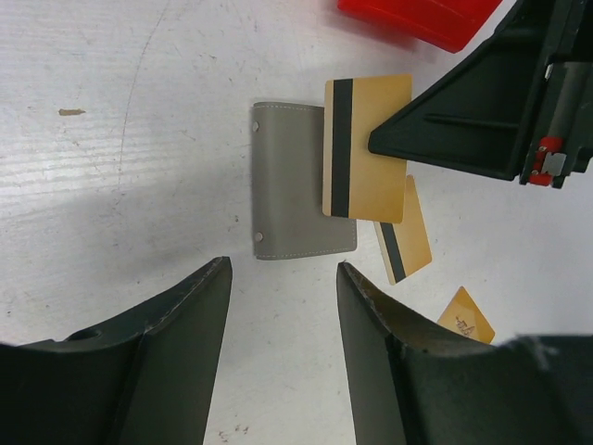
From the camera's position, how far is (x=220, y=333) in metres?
0.131

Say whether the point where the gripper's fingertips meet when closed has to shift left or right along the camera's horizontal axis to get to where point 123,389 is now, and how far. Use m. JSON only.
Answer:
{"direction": "left", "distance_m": 0.023}

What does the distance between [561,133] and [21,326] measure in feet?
0.906

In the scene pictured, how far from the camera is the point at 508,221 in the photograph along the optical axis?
39.2 cm

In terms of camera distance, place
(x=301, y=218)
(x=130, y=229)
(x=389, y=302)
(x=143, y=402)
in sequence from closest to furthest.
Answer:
(x=143, y=402) < (x=389, y=302) < (x=130, y=229) < (x=301, y=218)

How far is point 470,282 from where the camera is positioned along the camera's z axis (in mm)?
369

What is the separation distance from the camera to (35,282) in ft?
0.646

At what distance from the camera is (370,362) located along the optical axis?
8.0 centimetres

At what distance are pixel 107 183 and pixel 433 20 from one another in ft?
0.836

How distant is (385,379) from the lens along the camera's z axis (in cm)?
6.6

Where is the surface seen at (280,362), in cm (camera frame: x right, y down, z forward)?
(-1.1, 10.1, 27.3)

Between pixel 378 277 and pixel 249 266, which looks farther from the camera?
pixel 378 277

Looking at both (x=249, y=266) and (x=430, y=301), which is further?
(x=430, y=301)

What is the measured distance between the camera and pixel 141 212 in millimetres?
220

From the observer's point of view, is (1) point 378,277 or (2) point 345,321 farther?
(1) point 378,277

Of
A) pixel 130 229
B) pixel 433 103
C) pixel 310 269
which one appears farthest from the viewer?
pixel 310 269

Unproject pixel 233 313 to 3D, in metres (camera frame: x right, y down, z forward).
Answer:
(-0.043, 0.060, 0.252)

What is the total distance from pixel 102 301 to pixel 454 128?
0.218 metres

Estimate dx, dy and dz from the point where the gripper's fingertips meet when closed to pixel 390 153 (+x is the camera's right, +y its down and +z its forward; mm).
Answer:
(59, -58, 55)

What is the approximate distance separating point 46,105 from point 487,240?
391 mm

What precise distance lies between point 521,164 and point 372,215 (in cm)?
8.6

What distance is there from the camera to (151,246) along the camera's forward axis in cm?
22.4

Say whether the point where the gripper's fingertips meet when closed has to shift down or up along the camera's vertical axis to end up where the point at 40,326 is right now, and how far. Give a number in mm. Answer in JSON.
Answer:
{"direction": "down", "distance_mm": 38}

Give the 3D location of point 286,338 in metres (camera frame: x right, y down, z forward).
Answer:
(-0.006, 0.084, 0.274)

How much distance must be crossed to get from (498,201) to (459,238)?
70 mm

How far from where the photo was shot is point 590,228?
480mm

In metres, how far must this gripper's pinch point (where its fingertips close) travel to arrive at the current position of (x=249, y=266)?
0.110
